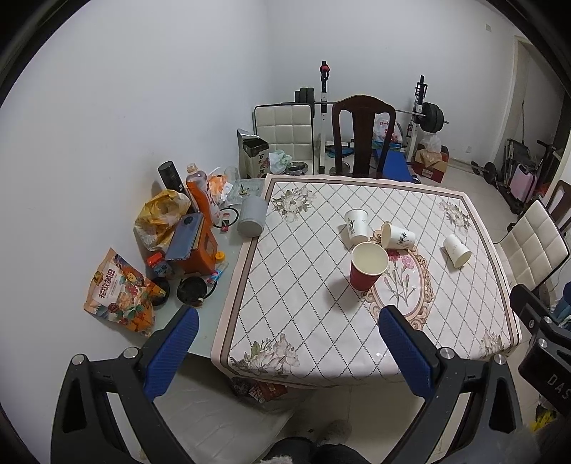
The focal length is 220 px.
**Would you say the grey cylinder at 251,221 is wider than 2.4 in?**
yes

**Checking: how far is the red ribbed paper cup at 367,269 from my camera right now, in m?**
0.467 m

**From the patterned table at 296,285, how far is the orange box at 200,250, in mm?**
265 mm

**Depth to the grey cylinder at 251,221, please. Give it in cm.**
63.0 cm

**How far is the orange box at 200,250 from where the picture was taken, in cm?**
53.2 cm

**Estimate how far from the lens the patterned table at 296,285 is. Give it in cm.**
56.6 cm

